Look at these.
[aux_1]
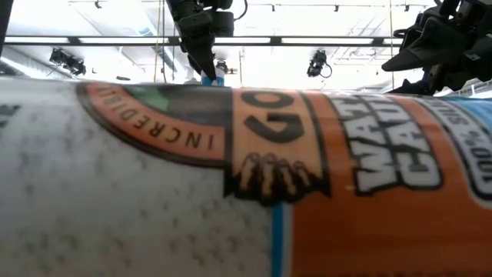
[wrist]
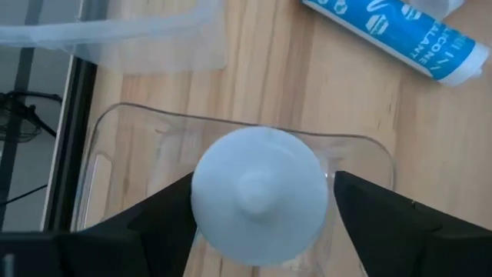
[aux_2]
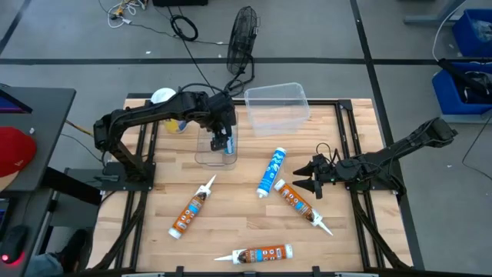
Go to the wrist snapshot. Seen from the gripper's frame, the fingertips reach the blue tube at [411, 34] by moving sixteen centimetres to the right, seven centimetres up and eighteen centimetres forward.
